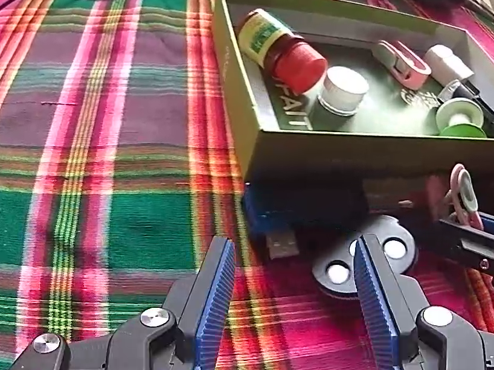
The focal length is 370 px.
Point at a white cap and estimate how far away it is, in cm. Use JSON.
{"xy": [344, 90], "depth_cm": 21.6}
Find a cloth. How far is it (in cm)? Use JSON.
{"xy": [12, 193], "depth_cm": 13.4}
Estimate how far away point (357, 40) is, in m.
0.30
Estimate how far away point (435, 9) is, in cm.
45.1
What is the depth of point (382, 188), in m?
0.19
